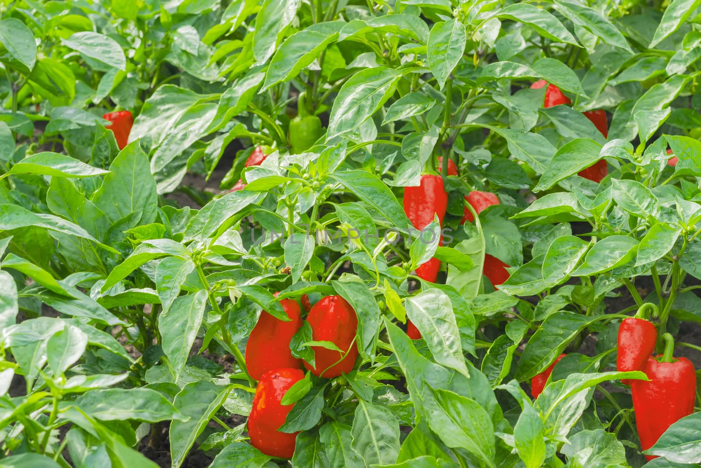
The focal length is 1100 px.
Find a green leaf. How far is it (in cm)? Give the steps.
Location: (129, 405)
Endpoints: (76, 401), (186, 419)
Span in the image = √((186 − 76)² + (419 − 401)²) = 111 px
Physical span ≈ 11.5 cm
Distance = focal length × physical span / span in the image = 1100 × 11.5 / 111 = 114.0 cm
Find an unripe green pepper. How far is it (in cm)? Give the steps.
Location: (303, 128)
Endpoints: (301, 152), (304, 93)
Span in the image = √((304 − 301)² + (152 − 93)²) = 59 px
Physical span ≈ 9.3 cm
Distance = focal length × physical span / span in the image = 1100 × 9.3 / 59 = 173.4 cm
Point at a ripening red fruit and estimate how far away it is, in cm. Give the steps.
Location: (273, 413)
Endpoints: (268, 455), (278, 368)
Span in the image = √((278 − 268)² + (455 − 368)²) = 88 px
Physical span ≈ 10.3 cm
Distance = focal length × physical span / span in the image = 1100 × 10.3 / 88 = 128.8 cm
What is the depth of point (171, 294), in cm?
122.0
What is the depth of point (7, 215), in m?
1.313
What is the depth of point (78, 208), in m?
1.490
